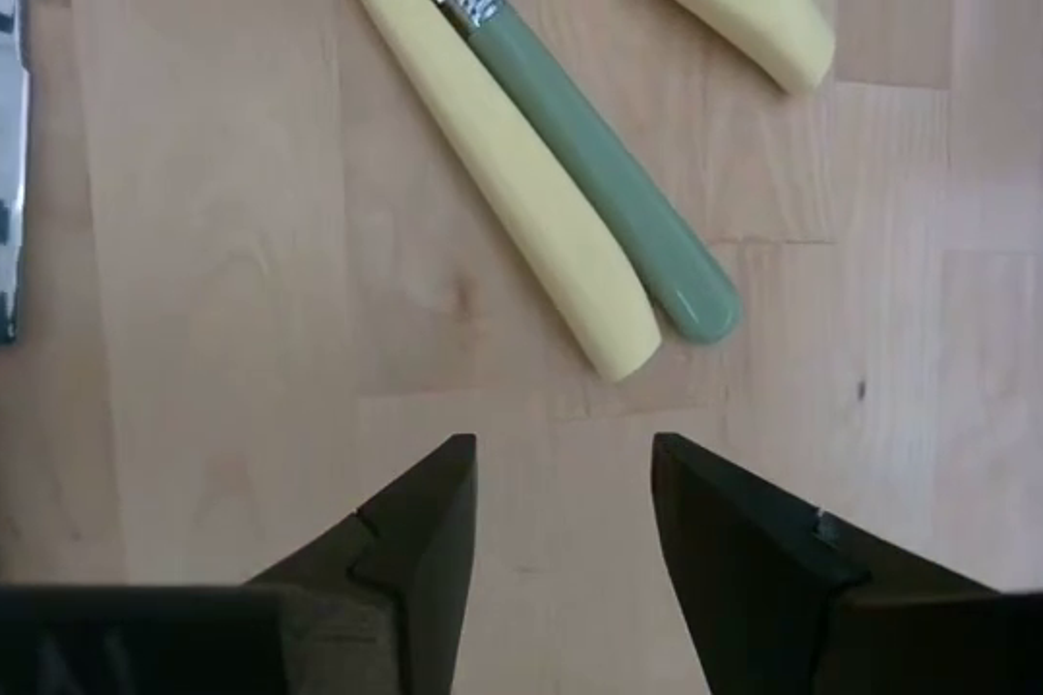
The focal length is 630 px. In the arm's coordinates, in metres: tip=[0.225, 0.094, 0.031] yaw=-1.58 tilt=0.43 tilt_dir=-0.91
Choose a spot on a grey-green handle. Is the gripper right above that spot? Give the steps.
Grey-green handle: pixel (685, 279)
Going straight down, the gripper lands at: (487, 411)
Error right in the image ≈ 0.050 m
Error up in the image ≈ 0.031 m
Image right, in the arm's axes = (cos(yaw), sin(yaw)) = (cos(-1.58), sin(-1.58)) = (-0.009, -1.000)
Image up, in the arm's axes = (-sin(yaw), cos(yaw)) = (1.000, -0.009)
Move = error right × image right + error up × image up = 0.050 × (-0.009, -1.000) + 0.031 × (1.000, -0.009) = (0.031, -0.050) m
Target = tip + move = (0.225, 0.094) + (0.031, -0.050) = (0.256, 0.044) m
Distance to move = √(0.031² + (-0.050)²) = 0.059 m
Lined up (within 0.02 m)? 0.059 ≥ 0.02, so no
